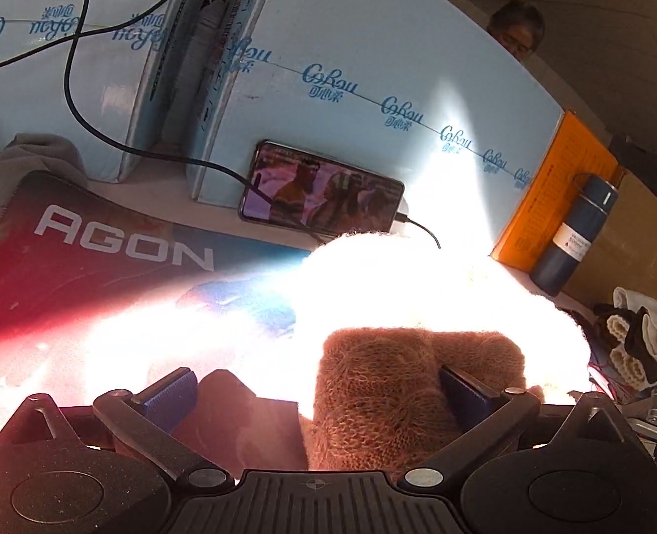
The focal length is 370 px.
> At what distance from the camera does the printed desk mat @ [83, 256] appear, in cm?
19.0
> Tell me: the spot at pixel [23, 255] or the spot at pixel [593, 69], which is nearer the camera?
spot at pixel [23, 255]
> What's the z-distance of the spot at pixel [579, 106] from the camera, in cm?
392.8
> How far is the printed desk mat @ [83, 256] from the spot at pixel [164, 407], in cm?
13.9
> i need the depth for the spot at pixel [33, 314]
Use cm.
13.8
